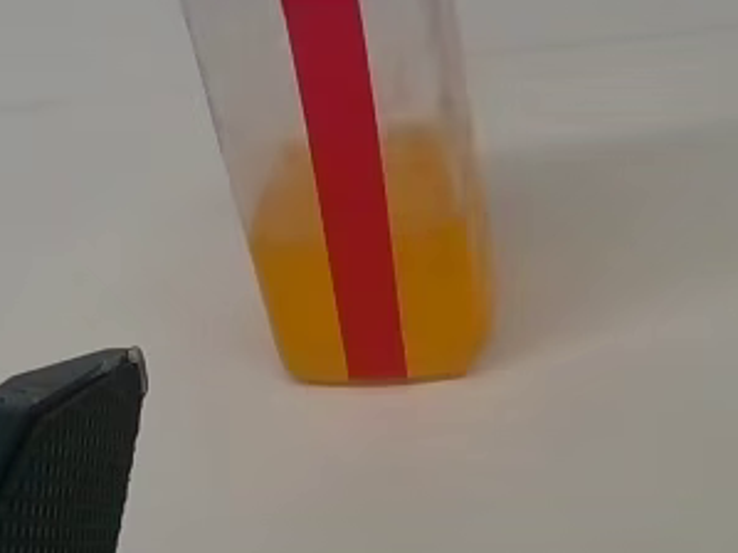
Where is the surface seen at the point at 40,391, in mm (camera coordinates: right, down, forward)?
(-28, 10, 82)

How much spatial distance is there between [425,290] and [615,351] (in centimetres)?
3.9

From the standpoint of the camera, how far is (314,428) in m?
0.18

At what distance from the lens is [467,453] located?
0.17 metres

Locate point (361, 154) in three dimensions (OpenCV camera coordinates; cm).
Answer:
(-0.1, -2.1, 16.8)

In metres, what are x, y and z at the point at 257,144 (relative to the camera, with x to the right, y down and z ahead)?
(-0.019, -0.023, 0.169)

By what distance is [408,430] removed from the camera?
17.7 centimetres

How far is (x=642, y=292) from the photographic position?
19.9 centimetres

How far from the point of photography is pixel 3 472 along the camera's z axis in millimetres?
69

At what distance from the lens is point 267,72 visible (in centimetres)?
16.2

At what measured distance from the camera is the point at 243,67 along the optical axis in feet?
0.54

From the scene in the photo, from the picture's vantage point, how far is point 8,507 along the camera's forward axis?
0.223 feet

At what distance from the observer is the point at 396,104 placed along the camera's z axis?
16.4 cm
